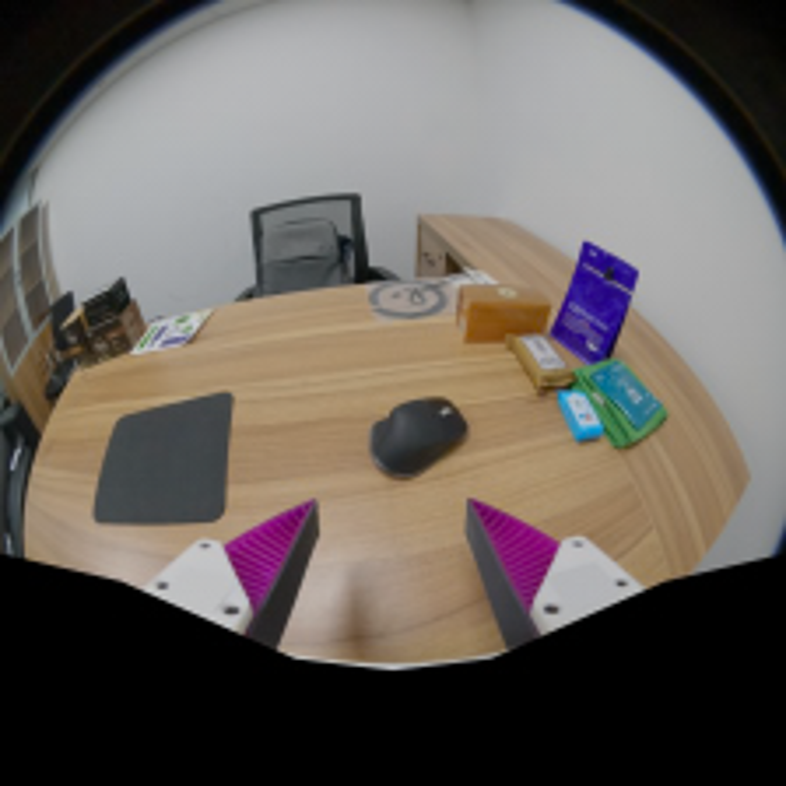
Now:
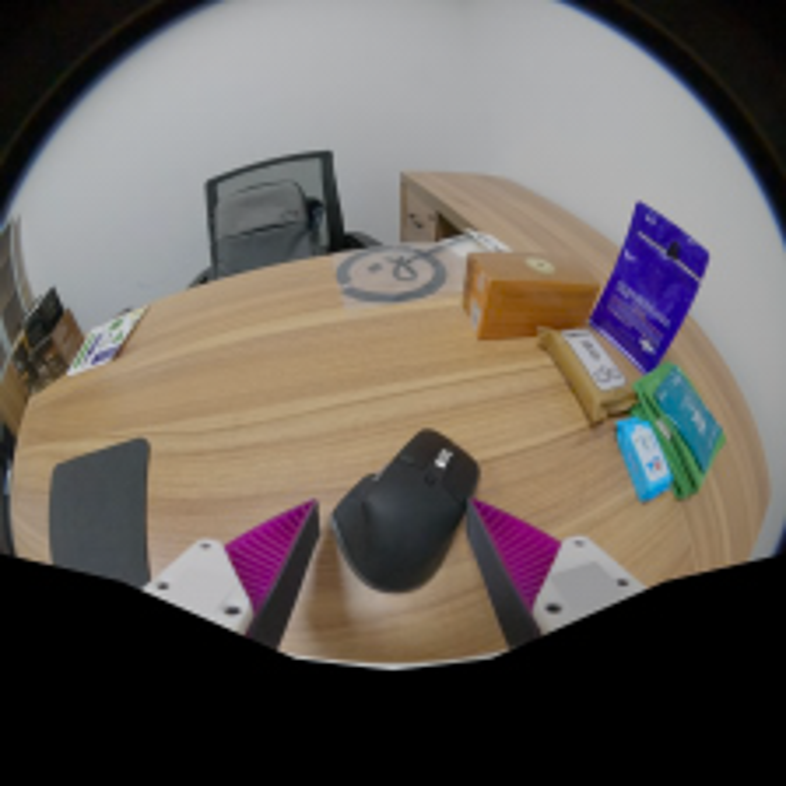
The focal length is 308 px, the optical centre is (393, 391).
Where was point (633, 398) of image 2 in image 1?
[571, 377]
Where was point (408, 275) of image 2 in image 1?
[420, 301]
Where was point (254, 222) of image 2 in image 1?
[295, 252]
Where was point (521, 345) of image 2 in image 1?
[494, 346]
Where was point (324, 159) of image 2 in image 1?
[354, 201]
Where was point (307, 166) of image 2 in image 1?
[339, 207]
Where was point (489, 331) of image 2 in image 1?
[471, 336]
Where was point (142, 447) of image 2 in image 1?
[226, 398]
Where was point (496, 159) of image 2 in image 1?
[501, 202]
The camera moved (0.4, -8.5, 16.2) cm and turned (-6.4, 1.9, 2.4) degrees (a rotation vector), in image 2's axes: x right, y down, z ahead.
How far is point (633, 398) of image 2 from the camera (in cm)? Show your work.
In image 1: (571, 377)
Lens distortion: too large to triangulate
Depth ≈ 24.4 cm
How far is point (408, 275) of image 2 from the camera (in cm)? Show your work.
In image 1: (420, 301)
Lens distortion: small
Corrected for the turn = (420, 301) rotated by (6.4, -1.9, -2.4) degrees = (406, 262)
Parallax in y = 262 − 275 = -13 px
Pixels from centre = 262 − 391 = -129 px
Depth = (focal length × move down − pixels from centre × move ahead) ÷ parallax = (308 × (-8.5) − (-129) × 16.2) ÷ (-13) = (-2618 − (-2089.8)) ÷ (-13) = -528.2 ÷ (-13) = 40.6 cm
